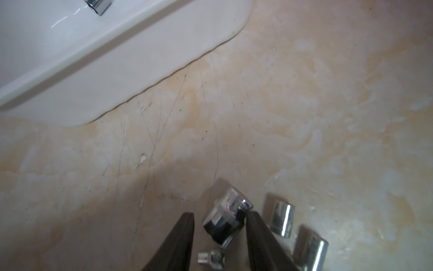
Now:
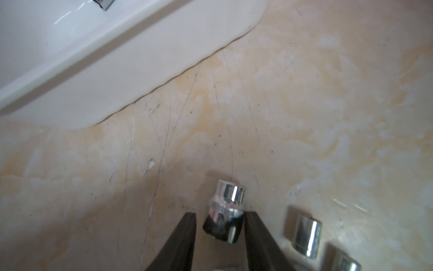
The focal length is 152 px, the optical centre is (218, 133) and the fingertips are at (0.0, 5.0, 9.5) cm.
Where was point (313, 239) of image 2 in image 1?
[287, 221]
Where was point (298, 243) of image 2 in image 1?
[274, 225]
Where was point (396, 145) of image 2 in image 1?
[361, 137]
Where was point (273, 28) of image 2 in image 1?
[255, 33]
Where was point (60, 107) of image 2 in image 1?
[57, 104]
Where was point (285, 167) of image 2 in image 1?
[264, 159]
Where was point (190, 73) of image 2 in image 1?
[180, 74]
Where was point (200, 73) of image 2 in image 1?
[189, 75]
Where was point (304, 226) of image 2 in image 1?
[280, 210]
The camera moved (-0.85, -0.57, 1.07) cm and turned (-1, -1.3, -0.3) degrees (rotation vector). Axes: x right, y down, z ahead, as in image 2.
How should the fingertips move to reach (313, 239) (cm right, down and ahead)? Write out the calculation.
In image 1: (287, 221)
Lens distortion: small
With the camera's turn undone = (287, 221) rotated by (1, 1.3, 0.3) degrees = (290, 219)
Parallax in x = 290 - 313 = -23 px
Pixels from centre = 290 - 218 = 72 px
Depth = (focal length × move right - pixels from centre × move ahead) / parallax = (152 × (-0.85) - 72 × 1.07) / (-23) = (-129.2 - 77.04) / (-23) = -206.24 / (-23) = 9.0 cm
Right of the camera ≈ 5.6 cm
Down from the camera ≈ 5.8 cm
From the fingertips = (right, down, depth) - fingertips = (5.6, 5.8, 9.0) - (0.0, 5.0, 9.5) = (5.6, 0.8, -0.5) cm
Would closing now pinch that exact spot? no
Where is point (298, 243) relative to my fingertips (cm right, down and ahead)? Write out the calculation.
In image 1: (274, 225)
Lens distortion: small
With the camera's turn undone = (274, 225) rotated by (1, 1.3, 0.3) degrees = (277, 222)
Parallax in x = 277 - 298 = -21 px
Pixels from centre = 277 - 218 = 59 px
Depth = (focal length × move right - pixels from centre × move ahead) / parallax = (152 × (-0.85) - 59 × 1.07) / (-21) = (-129.2 - 63.13) / (-21) = -192.33 / (-21) = 9.2 cm
Right of the camera ≈ 4.8 cm
Down from the camera ≈ 6.2 cm
From the fingertips = (right, down, depth) - fingertips = (4.8, 6.2, 9.2) - (0.0, 5.0, 9.5) = (4.8, 1.2, -0.3) cm
Would closing now pinch that exact spot? maybe
